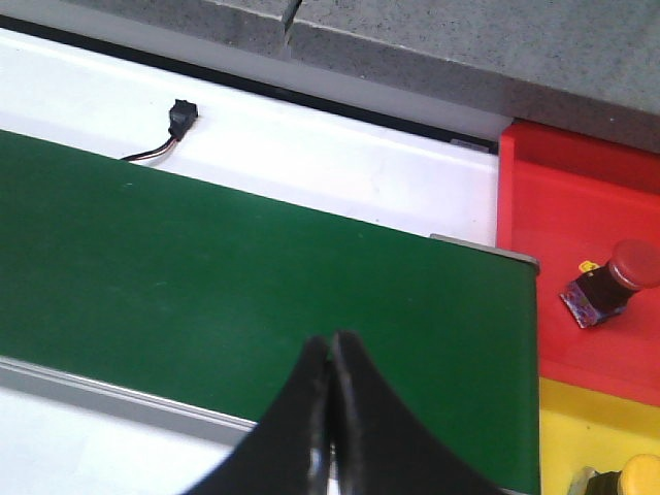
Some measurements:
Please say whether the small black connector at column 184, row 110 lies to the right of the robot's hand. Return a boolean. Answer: false
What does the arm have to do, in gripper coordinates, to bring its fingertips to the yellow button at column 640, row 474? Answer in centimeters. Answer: 16.4 centimeters right, 14.4 centimeters down and 11.4 centimeters forward
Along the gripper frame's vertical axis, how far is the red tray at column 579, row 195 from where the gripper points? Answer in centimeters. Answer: 6.4 centimeters down
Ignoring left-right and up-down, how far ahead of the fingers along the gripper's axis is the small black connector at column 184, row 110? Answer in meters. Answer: ~0.383 meters
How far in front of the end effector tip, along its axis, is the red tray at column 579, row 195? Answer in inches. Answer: ~14.7 inches
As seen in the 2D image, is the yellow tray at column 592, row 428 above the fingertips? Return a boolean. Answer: false
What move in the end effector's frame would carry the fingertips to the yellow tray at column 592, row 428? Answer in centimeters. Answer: 18.1 centimeters right, 18.1 centimeters down and 19.2 centimeters forward
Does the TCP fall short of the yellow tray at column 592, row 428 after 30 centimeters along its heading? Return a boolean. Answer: false
